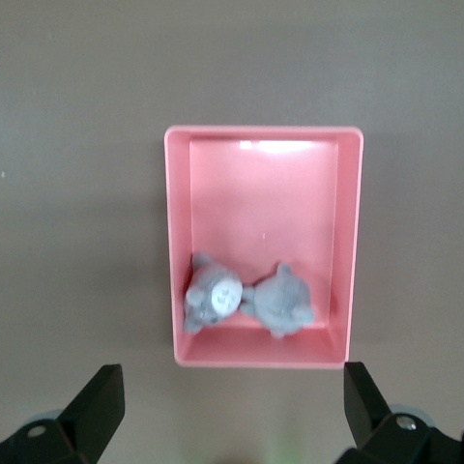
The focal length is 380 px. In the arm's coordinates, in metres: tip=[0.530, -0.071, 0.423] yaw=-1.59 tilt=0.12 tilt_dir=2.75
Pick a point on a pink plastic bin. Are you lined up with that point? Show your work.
Pink plastic bin: pixel (261, 197)
Spot straight below the gripper: (260, 210)
Gap right in the image ≈ 0.002 m
Gap up in the image ≈ 0.019 m
Image right, in the arm's axes = (cos(yaw), sin(yaw)) = (cos(-1.59), sin(-1.59)) = (-0.019, -1.000)
Image up, in the arm's axes = (-sin(yaw), cos(yaw)) = (1.000, -0.019)
Move = gap right · image right + gap up · image up = 0.002 · (-0.019, -1.000) + 0.019 · (1.000, -0.019) = (0.019, -0.002) m
Target = tip + move = (0.530, -0.071) + (0.019, -0.002) = (0.549, -0.073) m
Distance to move = √(0.019² + (-0.002)²) = 0.019 m
Lined up (within 0.02 m)? 0.019 < 0.02, so yes
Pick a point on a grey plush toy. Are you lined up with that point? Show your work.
Grey plush toy: pixel (278, 302)
Spot straight below the gripper: (260, 210)
Gap right in the image ≈ 0.027 m
Gap up in the image ≈ -0.122 m
Image right, in the arm's axes = (cos(yaw), sin(yaw)) = (cos(-1.59), sin(-1.59)) = (-0.019, -1.000)
Image up, in the arm's axes = (-sin(yaw), cos(yaw)) = (1.000, -0.019)
Move = gap right · image right + gap up · image up = 0.027 · (-0.019, -1.000) + (-0.122) · (1.000, -0.019) = (-0.123, -0.025) m
Target = tip + move = (0.530, -0.071) + (-0.123, -0.025) = (0.407, -0.096) m
Distance to move = √((-0.123)² + (-0.025)²) = 0.126 m
Lined up (within 0.02 m)? 0.126 ≥ 0.02, so no
